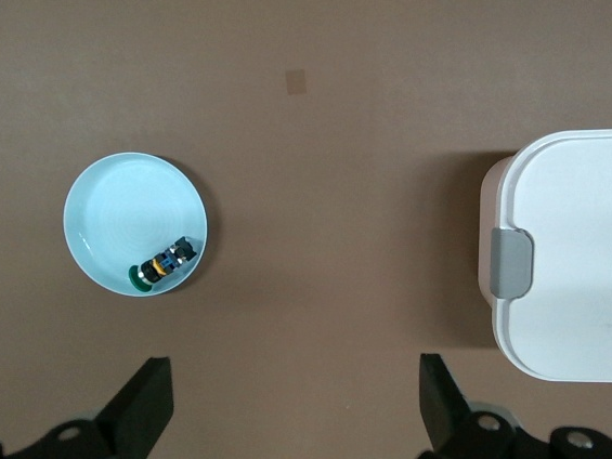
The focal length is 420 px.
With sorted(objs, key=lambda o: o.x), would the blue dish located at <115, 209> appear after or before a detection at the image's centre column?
before
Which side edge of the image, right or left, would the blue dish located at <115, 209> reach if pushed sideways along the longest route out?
right
